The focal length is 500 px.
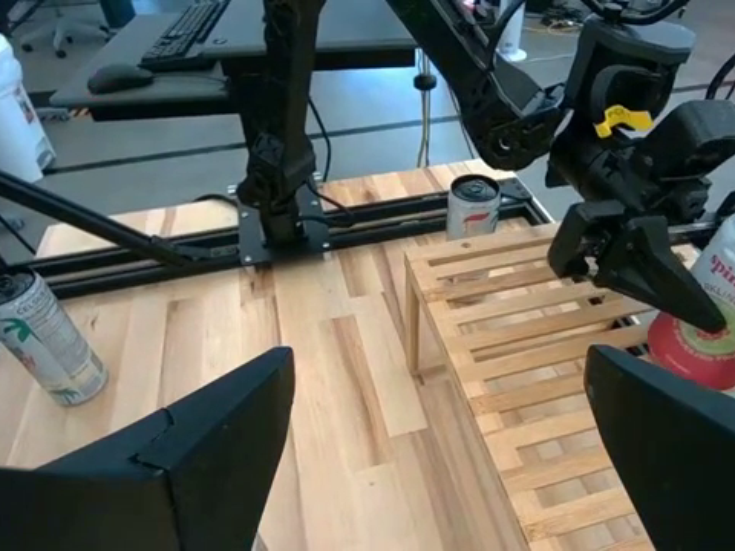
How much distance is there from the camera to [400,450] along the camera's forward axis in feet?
1.580

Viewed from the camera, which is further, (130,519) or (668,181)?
(668,181)

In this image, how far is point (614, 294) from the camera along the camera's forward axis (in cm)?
39.0

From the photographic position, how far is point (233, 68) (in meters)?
0.982

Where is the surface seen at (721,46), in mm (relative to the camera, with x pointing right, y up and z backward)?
(2653, 1714, -3502)

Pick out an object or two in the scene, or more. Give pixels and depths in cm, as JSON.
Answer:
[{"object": "slats", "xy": [574, 348], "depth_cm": 35.1}]

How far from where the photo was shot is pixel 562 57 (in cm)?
350.9

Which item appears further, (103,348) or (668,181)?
(103,348)

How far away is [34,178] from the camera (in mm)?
2587

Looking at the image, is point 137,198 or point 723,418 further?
point 137,198

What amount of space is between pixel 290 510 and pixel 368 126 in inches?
101.83

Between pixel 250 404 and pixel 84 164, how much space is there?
3.029 meters

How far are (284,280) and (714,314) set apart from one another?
51.1 centimetres

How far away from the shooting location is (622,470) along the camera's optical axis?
8.9 centimetres

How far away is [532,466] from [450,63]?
315mm

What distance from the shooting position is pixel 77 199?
2.412 m

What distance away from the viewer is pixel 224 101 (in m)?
1.023

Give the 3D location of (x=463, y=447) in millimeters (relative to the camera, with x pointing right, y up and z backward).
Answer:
(95, -170, -479)
